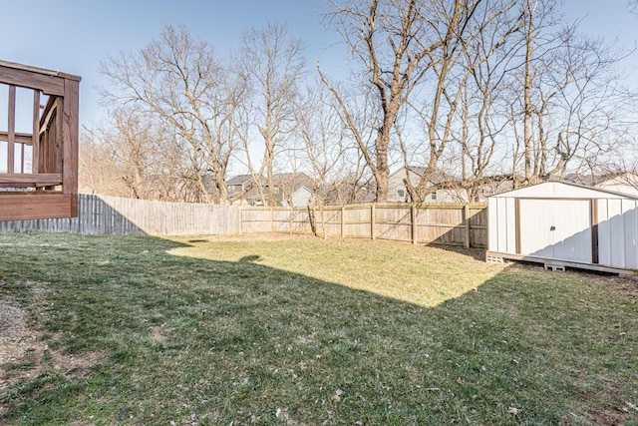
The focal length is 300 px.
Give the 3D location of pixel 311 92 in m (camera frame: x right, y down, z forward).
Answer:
(-0.42, -6.82, 16.86)

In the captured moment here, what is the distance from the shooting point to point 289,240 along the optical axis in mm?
10867

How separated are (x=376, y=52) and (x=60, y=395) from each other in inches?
503

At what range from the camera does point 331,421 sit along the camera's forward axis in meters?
1.75

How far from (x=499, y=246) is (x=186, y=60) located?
17180mm

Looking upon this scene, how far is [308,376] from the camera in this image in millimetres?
2201

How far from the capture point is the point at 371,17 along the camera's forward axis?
11.1 meters

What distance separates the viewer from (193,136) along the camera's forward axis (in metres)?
17.0

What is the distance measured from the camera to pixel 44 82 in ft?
7.73

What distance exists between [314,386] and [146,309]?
2.19 metres

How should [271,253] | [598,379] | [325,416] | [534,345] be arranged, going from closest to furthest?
[325,416] → [598,379] → [534,345] → [271,253]

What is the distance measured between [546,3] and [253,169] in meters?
14.6

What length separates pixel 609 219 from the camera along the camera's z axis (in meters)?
5.47

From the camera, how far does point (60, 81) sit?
2.44m

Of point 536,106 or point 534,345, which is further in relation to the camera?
point 536,106

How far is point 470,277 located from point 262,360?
4529mm

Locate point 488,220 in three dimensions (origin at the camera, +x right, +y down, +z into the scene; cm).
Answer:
(413, 19, 725)

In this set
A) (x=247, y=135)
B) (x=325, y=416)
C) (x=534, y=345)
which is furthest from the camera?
(x=247, y=135)

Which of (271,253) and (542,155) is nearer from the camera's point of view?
(271,253)

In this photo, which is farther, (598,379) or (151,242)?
(151,242)

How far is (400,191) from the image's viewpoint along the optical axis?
29000 mm

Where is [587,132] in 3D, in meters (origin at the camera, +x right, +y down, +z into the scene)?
(8.92, -2.68, 9.91)

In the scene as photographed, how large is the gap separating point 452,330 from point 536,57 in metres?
11.8
